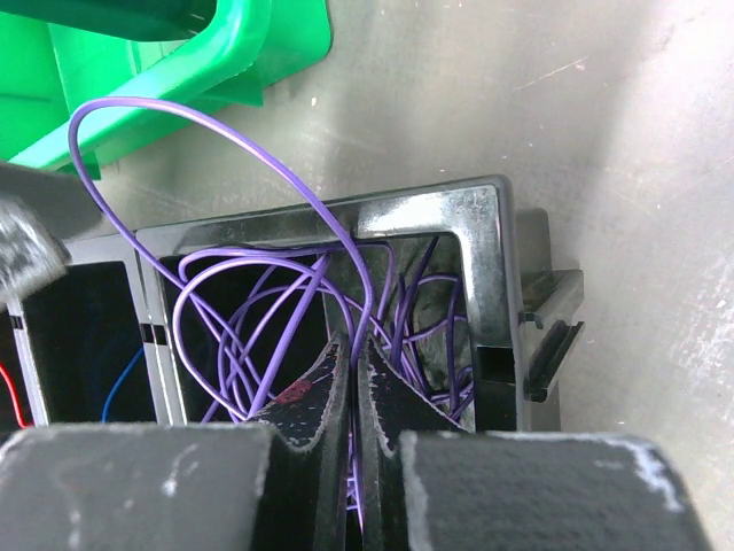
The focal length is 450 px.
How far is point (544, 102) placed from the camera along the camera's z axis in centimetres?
14.3

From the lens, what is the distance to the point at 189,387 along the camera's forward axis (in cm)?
14.7

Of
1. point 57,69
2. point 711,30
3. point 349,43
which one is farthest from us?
point 57,69

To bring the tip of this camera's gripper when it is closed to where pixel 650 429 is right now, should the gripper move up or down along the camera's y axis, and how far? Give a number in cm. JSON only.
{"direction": "down", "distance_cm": 2.8}

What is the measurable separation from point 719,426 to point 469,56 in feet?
0.461

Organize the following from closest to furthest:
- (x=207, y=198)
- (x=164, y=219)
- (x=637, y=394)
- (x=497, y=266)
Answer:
(x=497, y=266), (x=637, y=394), (x=207, y=198), (x=164, y=219)

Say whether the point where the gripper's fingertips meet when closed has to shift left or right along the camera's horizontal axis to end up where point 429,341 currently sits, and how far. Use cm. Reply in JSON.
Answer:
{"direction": "right", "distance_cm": 2.8}

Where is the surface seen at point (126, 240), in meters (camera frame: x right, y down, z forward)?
(-0.076, -0.012, 0.141)

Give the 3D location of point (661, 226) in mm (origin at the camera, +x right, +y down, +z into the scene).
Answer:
(87, -16, 131)

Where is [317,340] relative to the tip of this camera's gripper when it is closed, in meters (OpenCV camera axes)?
(-0.018, 0.007, 0.052)

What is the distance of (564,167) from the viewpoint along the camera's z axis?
0.469ft

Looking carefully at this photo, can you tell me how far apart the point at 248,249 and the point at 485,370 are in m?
0.065

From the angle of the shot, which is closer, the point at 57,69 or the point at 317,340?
the point at 317,340

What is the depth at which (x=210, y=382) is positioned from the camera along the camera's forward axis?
5.88 inches

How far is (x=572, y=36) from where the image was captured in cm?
13.5

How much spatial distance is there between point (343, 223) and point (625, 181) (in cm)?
9.3

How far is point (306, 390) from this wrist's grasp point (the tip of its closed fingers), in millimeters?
56

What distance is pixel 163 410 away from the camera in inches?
5.94

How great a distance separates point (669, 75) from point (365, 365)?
0.116 metres

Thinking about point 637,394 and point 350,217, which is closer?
point 350,217

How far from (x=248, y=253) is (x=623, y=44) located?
0.122 m

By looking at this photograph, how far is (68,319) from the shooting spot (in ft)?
0.739

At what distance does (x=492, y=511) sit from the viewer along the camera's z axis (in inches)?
1.20

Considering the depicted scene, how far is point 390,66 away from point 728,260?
0.419ft

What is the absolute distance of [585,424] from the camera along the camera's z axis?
0.504ft

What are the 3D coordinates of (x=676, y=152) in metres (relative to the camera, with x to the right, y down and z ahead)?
(0.088, -0.036, 0.126)

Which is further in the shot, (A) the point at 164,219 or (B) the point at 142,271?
(A) the point at 164,219
